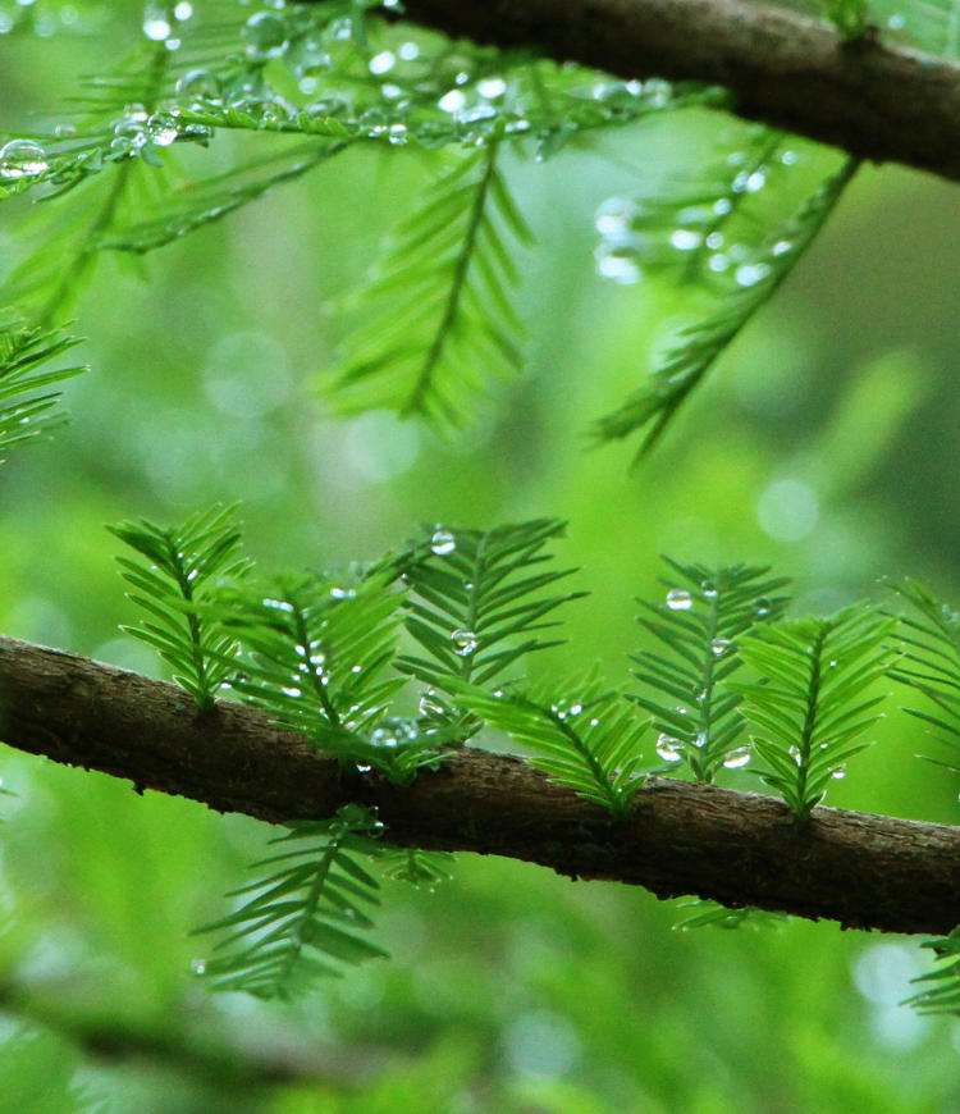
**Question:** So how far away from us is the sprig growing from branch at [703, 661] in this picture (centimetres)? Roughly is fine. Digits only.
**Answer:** 36

